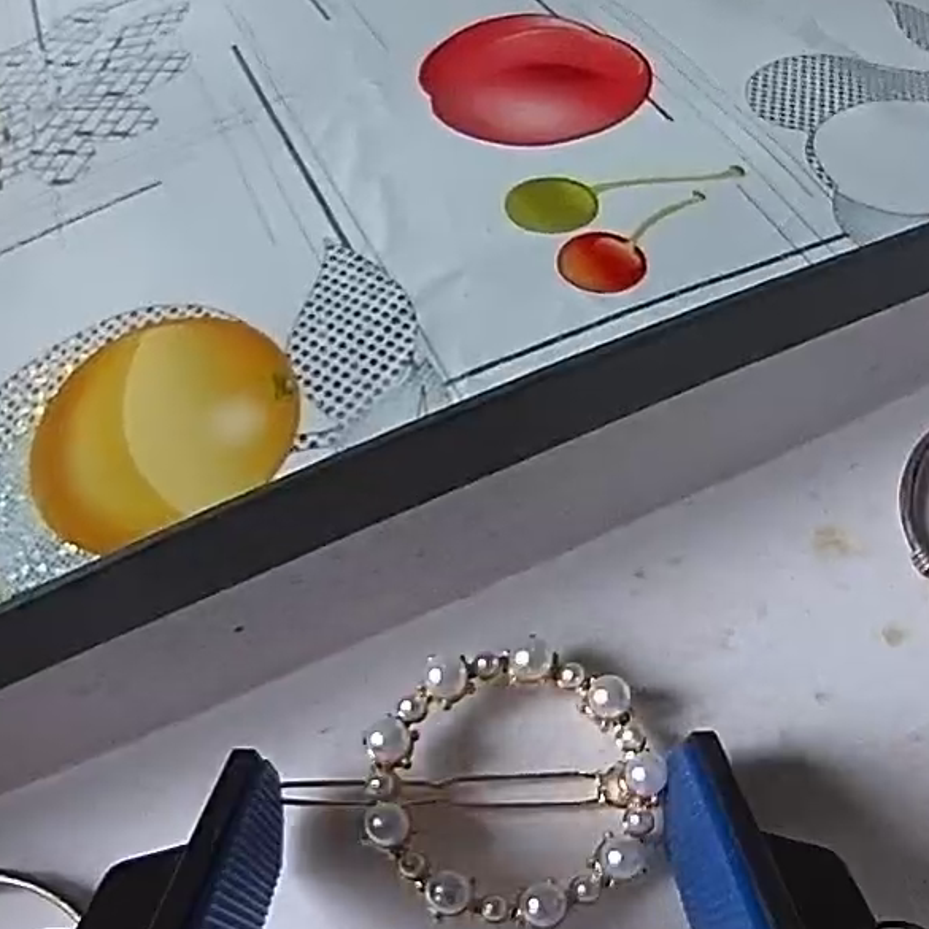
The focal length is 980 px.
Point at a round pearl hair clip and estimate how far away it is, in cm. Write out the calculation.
Location: (632, 786)
Edges: (405, 883), (629, 684)
Size in pixels = √((629 − 405)² + (883 − 684)²) = 300 px
Actual size ≈ 4.0 cm
Distance from the camera = focal length × actual size / size in pixels = 980 × 4.0 / 300 = 13.1 cm
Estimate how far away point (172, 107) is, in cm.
22.2
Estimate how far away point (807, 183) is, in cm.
19.2
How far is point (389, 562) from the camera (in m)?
0.13
